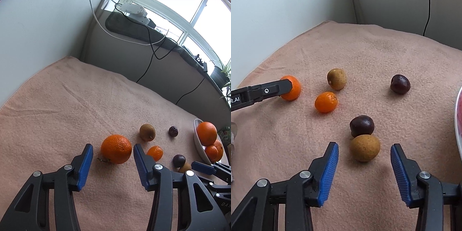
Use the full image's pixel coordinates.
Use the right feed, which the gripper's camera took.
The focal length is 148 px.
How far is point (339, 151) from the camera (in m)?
0.143
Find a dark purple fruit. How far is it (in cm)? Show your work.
Pixel: (362, 126)
Endpoints: (349, 128), (373, 123)
Span in pixels = √((373 - 349)² + (128 - 123)²) = 25 px
Actual span ≈ 2.4 cm
Distance from the camera = focal length · actual span / span in pixels = 148 · 2.4 / 25 = 14.2 cm
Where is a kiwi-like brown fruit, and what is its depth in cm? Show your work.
Pixel: (337, 78)
Endpoints: (334, 68), (339, 90)
Span in pixels = √((339 - 334)² + (90 - 68)²) = 23 px
Actual span ≈ 3.0 cm
Distance from the camera = focal length · actual span / span in pixels = 148 · 3.0 / 23 = 19.3 cm
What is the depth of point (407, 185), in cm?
6.9
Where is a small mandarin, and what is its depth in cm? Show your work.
Pixel: (326, 102)
Endpoints: (315, 108), (337, 97)
Span in pixels = √((337 - 315)² + (108 - 97)²) = 25 px
Actual span ≈ 3.0 cm
Distance from the camera = focal length · actual span / span in pixels = 148 · 3.0 / 25 = 17.8 cm
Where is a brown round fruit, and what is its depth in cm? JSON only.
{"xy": [366, 148], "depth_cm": 12.1}
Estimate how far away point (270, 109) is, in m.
0.197
